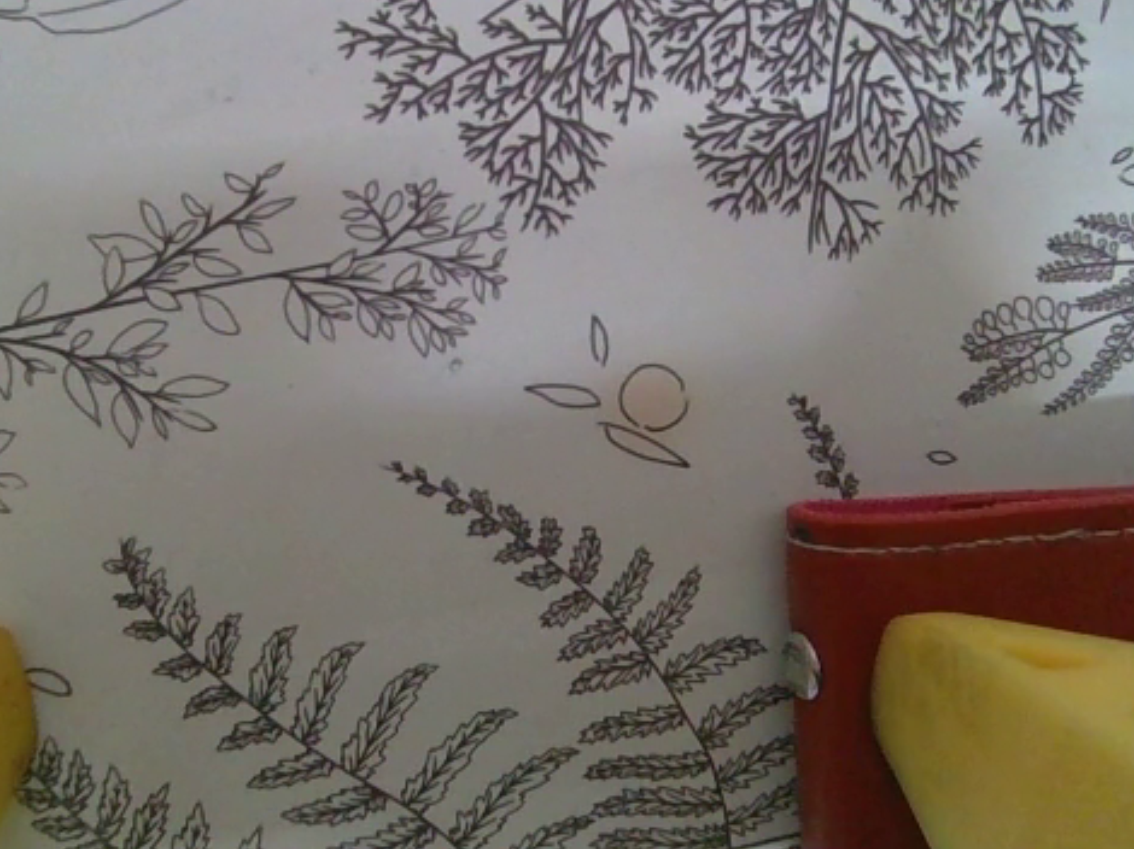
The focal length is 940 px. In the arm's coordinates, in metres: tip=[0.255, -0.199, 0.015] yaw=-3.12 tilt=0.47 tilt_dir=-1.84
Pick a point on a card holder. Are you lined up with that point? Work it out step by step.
Card holder: pixel (1101, 560)
Where the gripper would land: (476, 636)
Offset right in the picture ≈ 0.061 m
Offset up in the picture ≈ 0.008 m
Picture right, in the arm's axes = (cos(yaw), sin(yaw)) = (cos(-3.12), sin(-3.12)) = (-1.000, -0.022)
Picture up, in the arm's axes = (-sin(yaw), cos(yaw)) = (0.022, -1.000)
Move = offset right × picture right + offset up × picture up = 0.061 × (-1.000, -0.022) + 0.008 × (0.022, -1.000) = (-0.061, -0.009) m
New position = tip + move = (0.255, -0.199) + (-0.061, -0.009) = (0.194, -0.208) m
Length of the move = √((-0.061)² + (-0.009)²) = 0.062 m
Lined up (within 0.02 m)? 0.062 ≥ 0.02, so no
